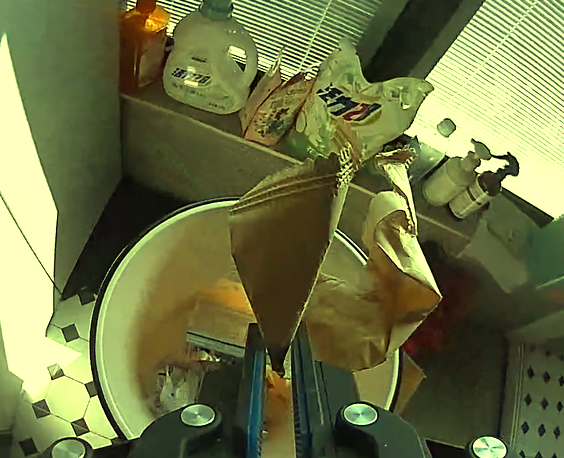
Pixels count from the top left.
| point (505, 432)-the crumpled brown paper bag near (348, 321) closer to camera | the crumpled brown paper bag near (348, 321) |
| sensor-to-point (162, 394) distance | 17.5 in |
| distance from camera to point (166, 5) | 27.3 in |
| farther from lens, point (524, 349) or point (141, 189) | point (524, 349) |
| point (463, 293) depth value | 40.5 in |
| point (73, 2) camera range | 16.1 in |
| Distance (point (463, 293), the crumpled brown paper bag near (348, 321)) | 39.9 in |
